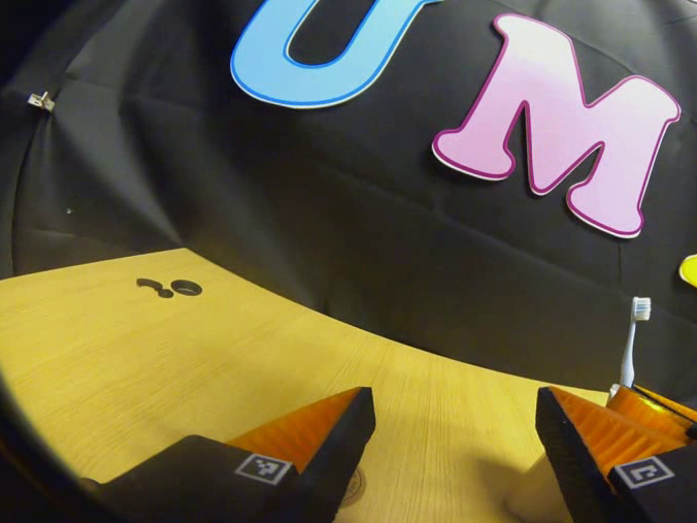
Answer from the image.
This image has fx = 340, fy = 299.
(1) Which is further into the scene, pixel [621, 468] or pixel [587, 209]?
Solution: pixel [587, 209]
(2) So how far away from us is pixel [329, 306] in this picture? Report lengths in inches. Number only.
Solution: 22.4
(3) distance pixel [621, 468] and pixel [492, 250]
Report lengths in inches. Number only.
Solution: 17.1
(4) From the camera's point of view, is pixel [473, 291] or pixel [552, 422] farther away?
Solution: pixel [473, 291]
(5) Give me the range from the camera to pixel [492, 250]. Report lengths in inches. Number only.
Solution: 17.8
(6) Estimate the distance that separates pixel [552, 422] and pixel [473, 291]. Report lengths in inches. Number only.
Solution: 15.4
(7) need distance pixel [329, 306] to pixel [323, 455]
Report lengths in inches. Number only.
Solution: 18.6
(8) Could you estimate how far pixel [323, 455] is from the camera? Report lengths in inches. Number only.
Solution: 3.9
